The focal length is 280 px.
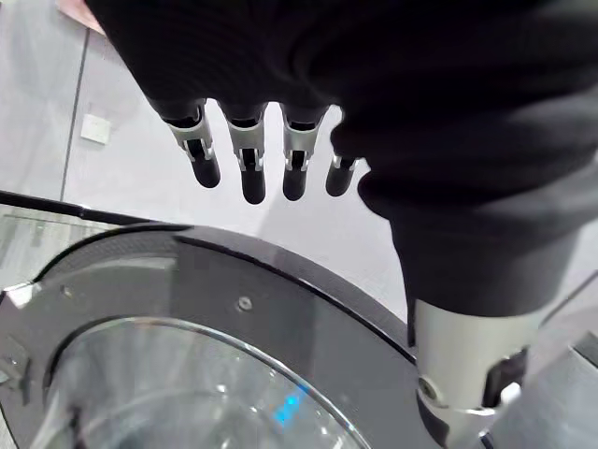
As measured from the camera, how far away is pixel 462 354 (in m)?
0.060

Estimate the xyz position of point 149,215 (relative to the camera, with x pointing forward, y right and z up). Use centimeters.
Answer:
(118.0, -66.2, 7.9)

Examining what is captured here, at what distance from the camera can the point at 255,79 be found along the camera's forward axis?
6.3 cm

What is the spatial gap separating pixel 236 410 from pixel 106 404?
0.208ft

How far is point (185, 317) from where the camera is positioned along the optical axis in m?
0.107

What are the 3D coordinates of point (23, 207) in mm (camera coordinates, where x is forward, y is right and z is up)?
(928, -941, 91)

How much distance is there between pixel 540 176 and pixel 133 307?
0.130 metres

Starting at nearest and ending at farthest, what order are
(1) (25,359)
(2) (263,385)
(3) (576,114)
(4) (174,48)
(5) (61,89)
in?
(3) (576,114)
(4) (174,48)
(2) (263,385)
(1) (25,359)
(5) (61,89)

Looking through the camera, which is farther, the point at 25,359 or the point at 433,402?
the point at 25,359

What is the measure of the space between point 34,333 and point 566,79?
19.2cm

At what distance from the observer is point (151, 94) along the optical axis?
0.282 ft

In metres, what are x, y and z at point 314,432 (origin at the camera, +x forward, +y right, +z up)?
(0.118, 0.003, -0.082)

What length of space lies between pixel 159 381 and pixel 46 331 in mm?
64

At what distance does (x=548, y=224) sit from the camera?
41 millimetres

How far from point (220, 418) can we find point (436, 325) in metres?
0.084

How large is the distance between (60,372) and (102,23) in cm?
14.5

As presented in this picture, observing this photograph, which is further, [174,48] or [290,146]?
[290,146]

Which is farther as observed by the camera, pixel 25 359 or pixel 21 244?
pixel 21 244

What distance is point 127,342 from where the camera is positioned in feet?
0.379

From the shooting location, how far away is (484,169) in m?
0.044

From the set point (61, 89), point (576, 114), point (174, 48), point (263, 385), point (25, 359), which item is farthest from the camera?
point (61, 89)

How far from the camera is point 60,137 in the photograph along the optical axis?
90.6 cm

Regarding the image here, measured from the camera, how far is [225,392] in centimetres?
9.8
